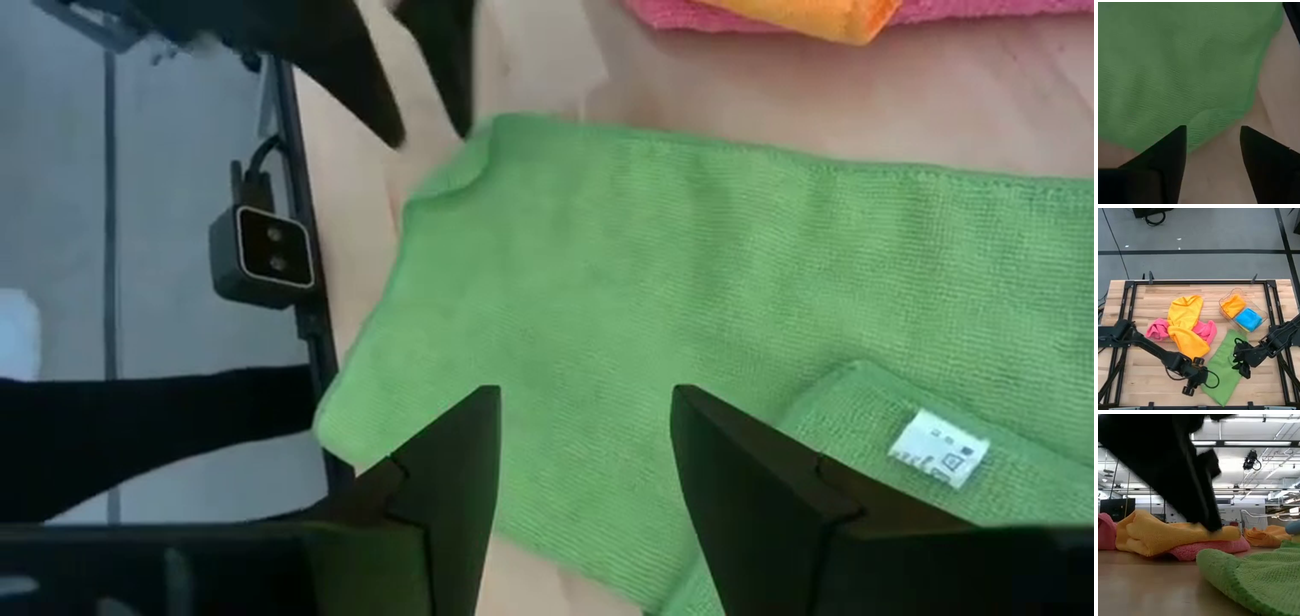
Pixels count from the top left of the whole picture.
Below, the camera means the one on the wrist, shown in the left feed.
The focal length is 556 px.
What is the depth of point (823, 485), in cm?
6.7
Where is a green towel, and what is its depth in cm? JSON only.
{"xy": [650, 292], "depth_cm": 23.4}
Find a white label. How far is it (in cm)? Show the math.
Pixel: (937, 449)
Edge pixels: (927, 472), (952, 423)
Size in pixels = sqrt((952 - 927)^2 + (472 - 423)^2) = 55 px
True size ≈ 1.8 cm
Depth = focal length * true size / size in pixels = 556 * 1.8 / 55 = 18.2 cm
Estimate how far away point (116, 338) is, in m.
1.87
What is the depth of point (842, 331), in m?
0.20
